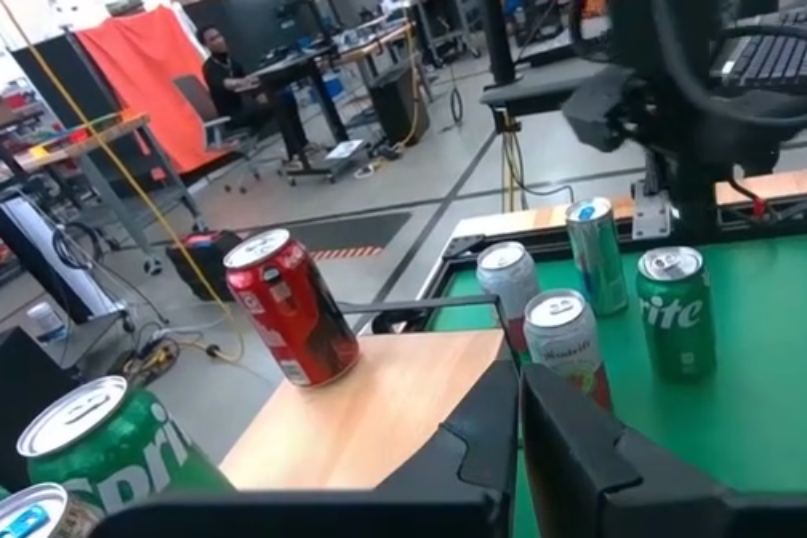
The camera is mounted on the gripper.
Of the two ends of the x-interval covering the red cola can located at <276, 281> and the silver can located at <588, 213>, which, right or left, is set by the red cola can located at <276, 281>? Left
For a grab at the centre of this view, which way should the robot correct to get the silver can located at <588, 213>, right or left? Right
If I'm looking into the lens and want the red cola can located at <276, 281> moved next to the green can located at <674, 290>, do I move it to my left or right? Left
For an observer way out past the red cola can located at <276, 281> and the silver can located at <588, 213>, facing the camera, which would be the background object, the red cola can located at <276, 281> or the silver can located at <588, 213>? The red cola can
